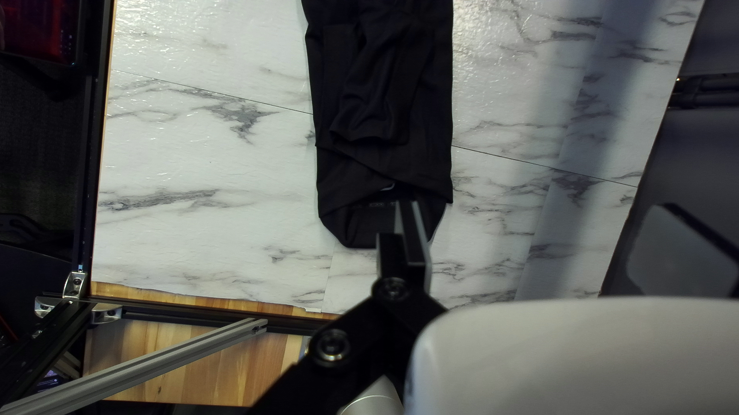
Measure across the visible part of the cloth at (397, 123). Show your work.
True size ≈ 18.7 cm
Edges: (314, 123), (452, 123)
Size in pixels = 452 - 314 = 138 px
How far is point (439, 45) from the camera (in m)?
0.522
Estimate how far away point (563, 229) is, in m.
0.642
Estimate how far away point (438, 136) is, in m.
0.551
